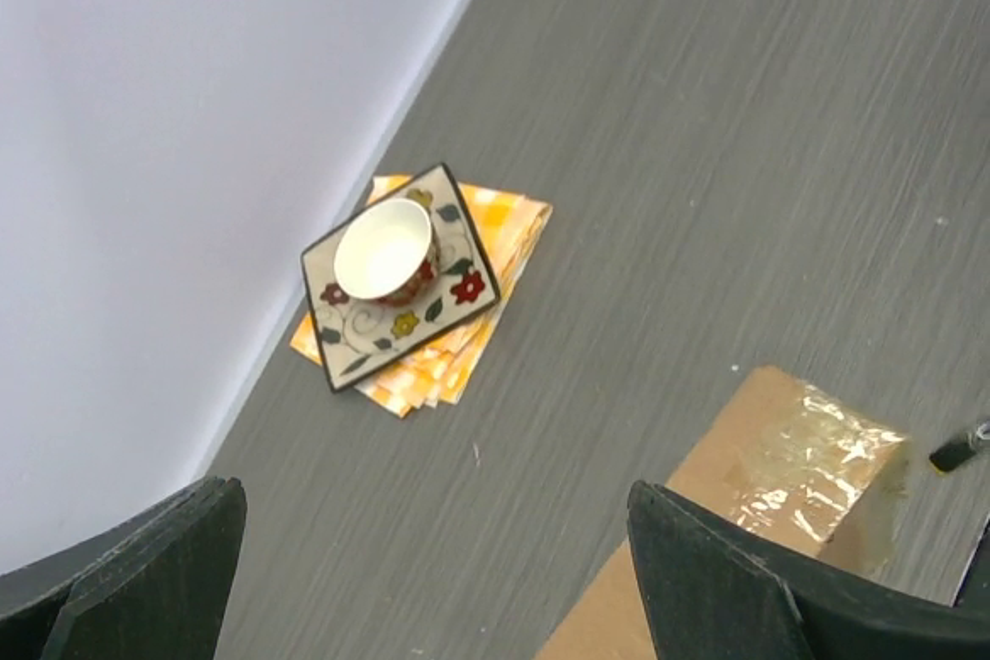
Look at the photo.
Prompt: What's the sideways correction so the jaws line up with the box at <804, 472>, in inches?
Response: 5.6 in right

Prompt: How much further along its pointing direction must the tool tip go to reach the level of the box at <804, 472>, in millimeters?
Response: around 64 mm

